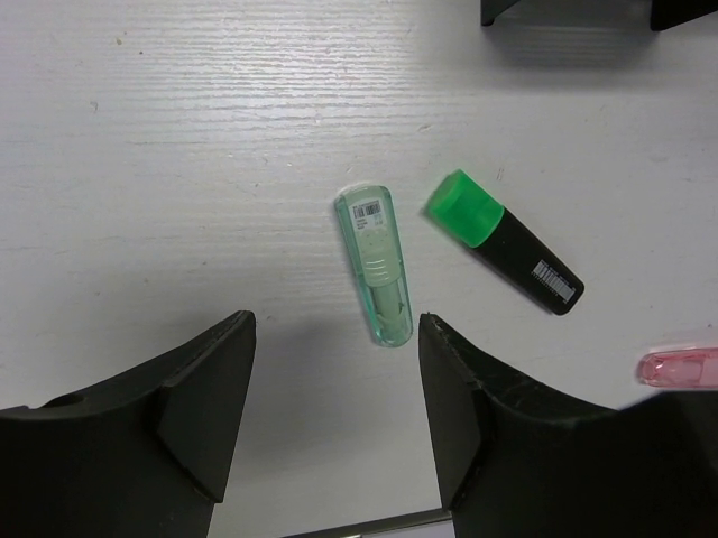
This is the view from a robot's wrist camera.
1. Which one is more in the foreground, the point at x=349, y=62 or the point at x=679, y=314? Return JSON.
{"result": "point at x=349, y=62"}
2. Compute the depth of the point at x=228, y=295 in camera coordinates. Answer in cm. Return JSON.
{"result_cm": 21.8}
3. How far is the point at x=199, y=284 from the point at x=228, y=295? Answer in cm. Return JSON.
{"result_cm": 1.5}
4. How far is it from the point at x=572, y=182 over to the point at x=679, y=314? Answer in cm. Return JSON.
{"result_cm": 12.2}
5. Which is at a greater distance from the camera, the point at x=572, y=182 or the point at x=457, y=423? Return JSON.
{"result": "point at x=572, y=182"}
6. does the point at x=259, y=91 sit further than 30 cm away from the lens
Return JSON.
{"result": false}
